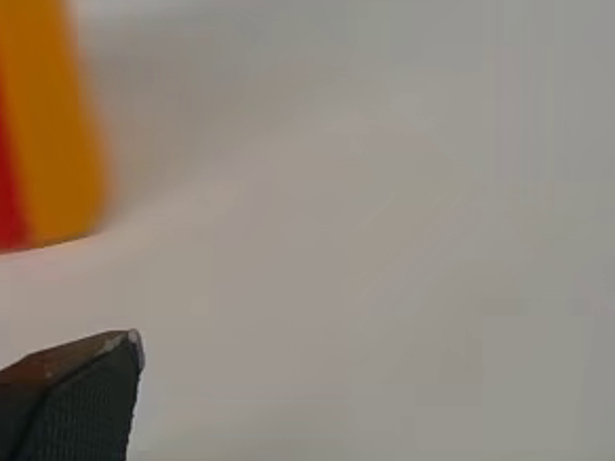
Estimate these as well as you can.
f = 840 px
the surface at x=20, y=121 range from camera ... 15.6 cm
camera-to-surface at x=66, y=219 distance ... 17.1 cm
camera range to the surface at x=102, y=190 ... 17.8 cm
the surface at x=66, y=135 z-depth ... 16.2 cm
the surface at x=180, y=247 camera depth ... 17.0 cm
